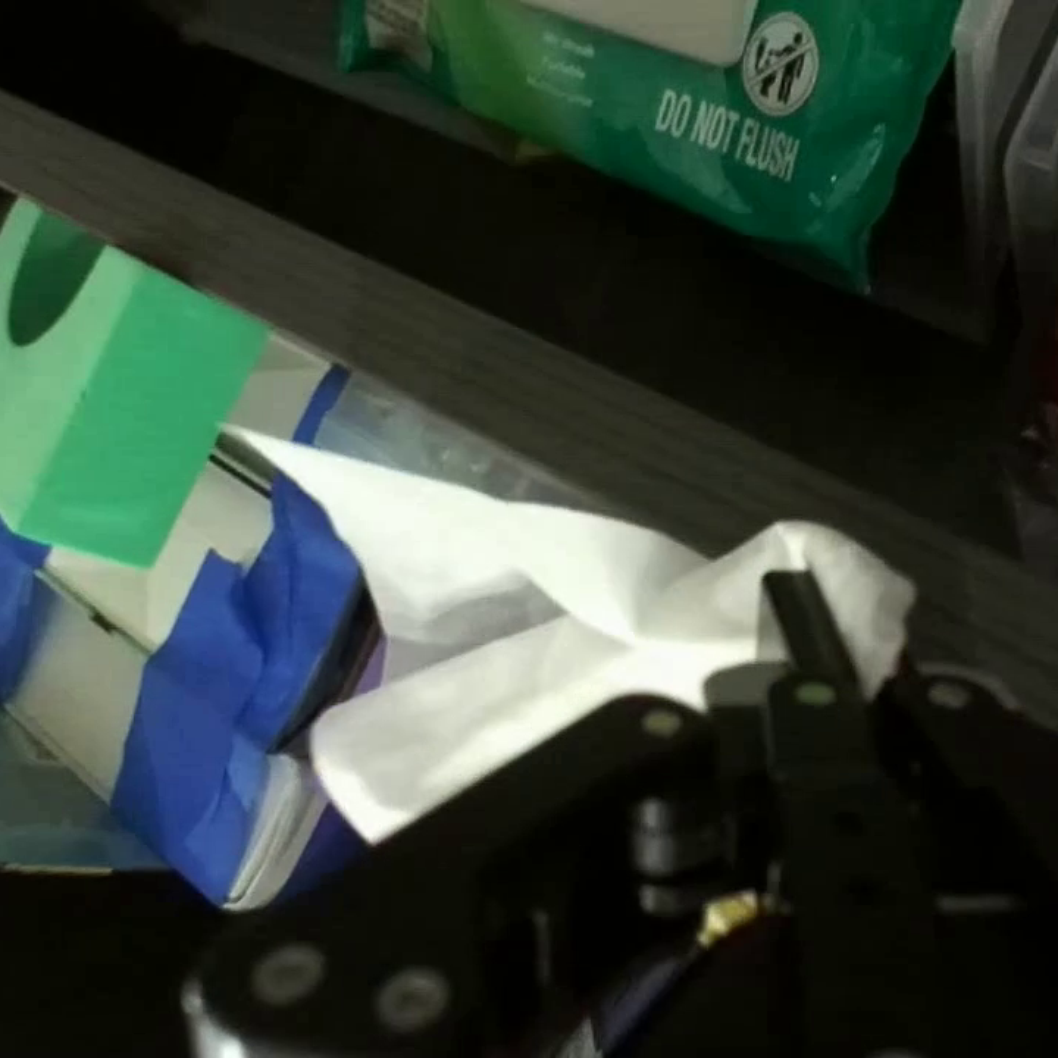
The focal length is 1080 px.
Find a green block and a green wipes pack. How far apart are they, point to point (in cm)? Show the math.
Green block: at (93, 365), depth ≈ 27.1 cm
Green wipes pack: at (739, 105), depth ≈ 35.1 cm
Offset in the image plane ≈ 19.6 cm
Depth offset = 35.1 - 27.1 = 8.0 cm
Total distance = √(offset in the image plane² + depth offset²) = √(19.6² + 8.0²) = 21.2 cm
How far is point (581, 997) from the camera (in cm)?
10.8
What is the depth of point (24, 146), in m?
0.306
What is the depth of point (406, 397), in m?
0.246
